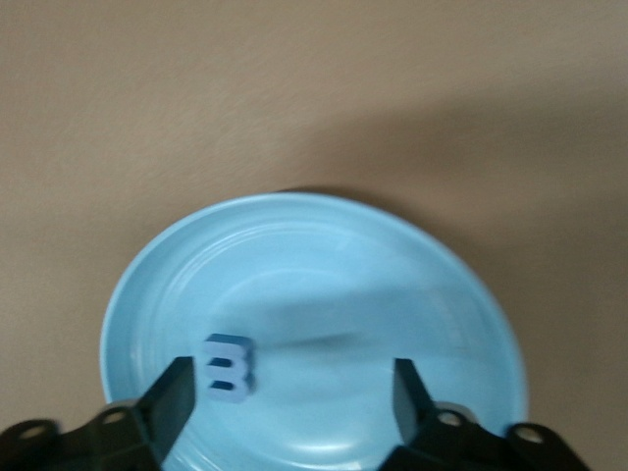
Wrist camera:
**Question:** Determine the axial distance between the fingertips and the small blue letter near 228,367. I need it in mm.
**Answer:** The small blue letter near 228,367 is 31 millimetres ahead.

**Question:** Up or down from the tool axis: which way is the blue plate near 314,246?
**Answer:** You'd move up.

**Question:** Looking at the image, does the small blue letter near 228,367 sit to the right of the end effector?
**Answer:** no

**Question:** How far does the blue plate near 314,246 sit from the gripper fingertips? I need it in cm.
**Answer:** The gap is 6.1 centimetres.

